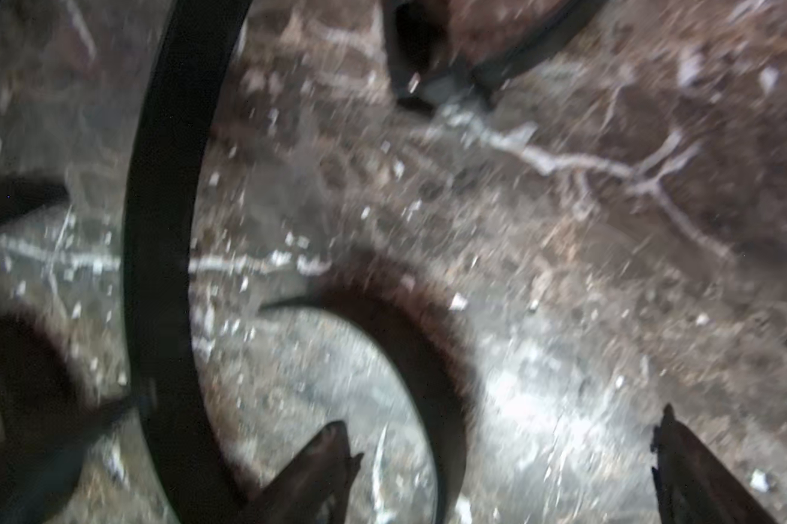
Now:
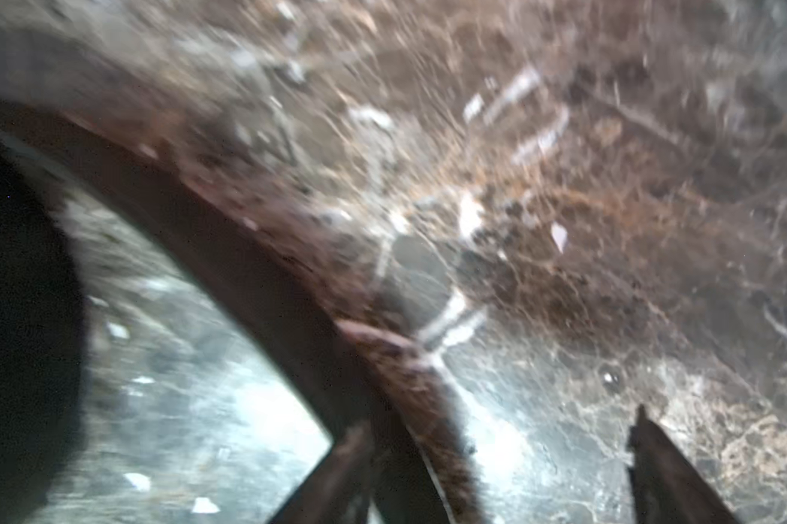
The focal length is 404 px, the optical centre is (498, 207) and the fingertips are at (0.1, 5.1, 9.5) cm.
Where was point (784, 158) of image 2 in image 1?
out of view
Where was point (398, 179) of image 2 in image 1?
[628, 40]
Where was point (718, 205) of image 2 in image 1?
out of view
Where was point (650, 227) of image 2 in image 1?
out of view
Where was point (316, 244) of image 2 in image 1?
[557, 95]
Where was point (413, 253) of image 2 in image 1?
[637, 99]
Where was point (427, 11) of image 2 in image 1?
out of view
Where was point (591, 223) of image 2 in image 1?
out of view
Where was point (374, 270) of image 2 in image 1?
[604, 114]
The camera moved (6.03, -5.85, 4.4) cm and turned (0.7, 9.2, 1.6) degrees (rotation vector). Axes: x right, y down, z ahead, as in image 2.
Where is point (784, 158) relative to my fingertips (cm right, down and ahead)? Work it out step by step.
Match in image 1: out of view, so can't triangulate
Depth ≈ 12.9 cm
Right of the camera = (x - centre x) · depth / focal length = (784 - 498) · 12.9 / 404 = 9.1 cm
Down from the camera = (y - centre y) · depth / focal length = (158 - 207) · 12.9 / 404 = -1.6 cm
From the fingertips = (right, down, depth) - fingertips = (9.1, -1.6, 12.9) - (0.1, 5.1, 9.5) = (9.0, -6.7, 3.4) cm
Between the fingers? no
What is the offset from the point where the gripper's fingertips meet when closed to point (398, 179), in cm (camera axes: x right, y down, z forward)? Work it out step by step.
Match in image 1: (628, 40)
Lens distortion: small
With the camera's turn undone = (628, 40) rotated by (-0.7, -9.2, -1.6) degrees = (555, 49)
Shift in x = 555 - 398 = 157 px
Pixels from centre = 555 - 498 = 57 px
Depth = (focal length · move right - pixels from centre · move ahead) / shift = (404 · 6.03 - 57 · 4.4) / 157 = (2436.12 - 250.8) / 157 = 2185.32 / 157 = 13.9 cm
Right of the camera = (x - centre x) · depth / focal length = (398 - 498) · 13.9 / 404 = -3.4 cm
Down from the camera = (y - centre y) · depth / focal length = (179 - 207) · 13.9 / 404 = -1.0 cm
From the fingertips = (right, down, depth) - fingertips = (-3.4, -1.0, 13.9) - (0.1, 5.1, 9.5) = (-3.5, -6.1, 4.4) cm
Between the fingers? no
